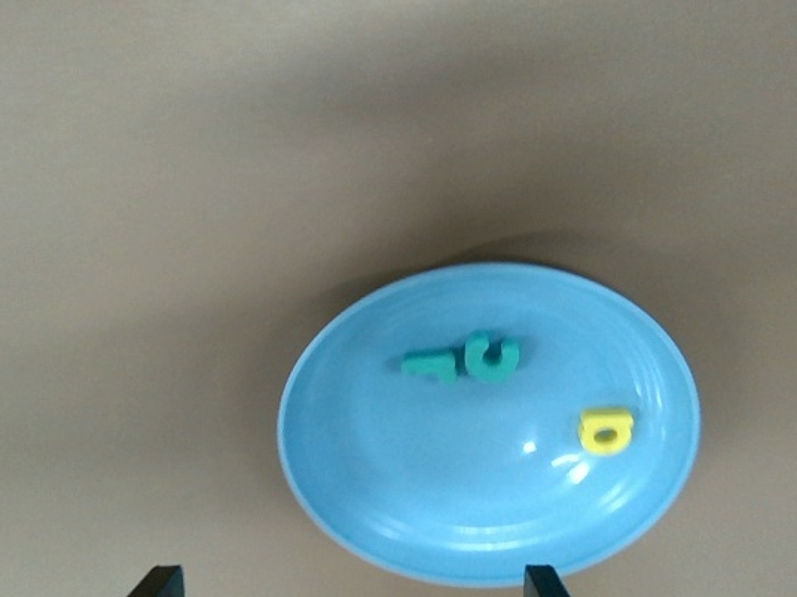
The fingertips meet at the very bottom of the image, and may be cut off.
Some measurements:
required lateral move for the blue plate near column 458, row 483	right
the blue plate distance along gripper axis	5.8 inches
